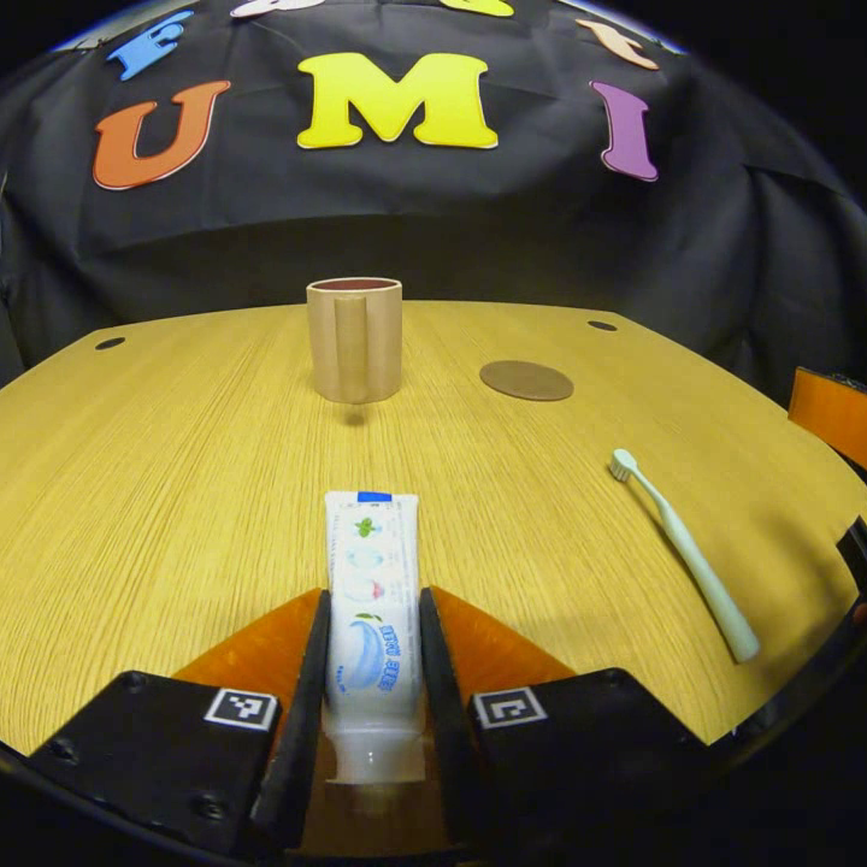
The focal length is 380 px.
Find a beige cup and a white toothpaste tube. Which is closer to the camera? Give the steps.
Beige cup: pixel (353, 340), depth ≈ 25.6 cm
White toothpaste tube: pixel (370, 602), depth ≈ 12.6 cm
Compare the depths: 12.6 < 25.6
Closer: white toothpaste tube
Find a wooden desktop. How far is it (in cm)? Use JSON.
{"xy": [117, 481], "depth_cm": 21.1}
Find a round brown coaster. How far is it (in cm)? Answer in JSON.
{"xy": [526, 381], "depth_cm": 33.1}
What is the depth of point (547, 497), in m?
0.20
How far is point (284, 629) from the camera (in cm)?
11.0
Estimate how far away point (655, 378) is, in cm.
35.6
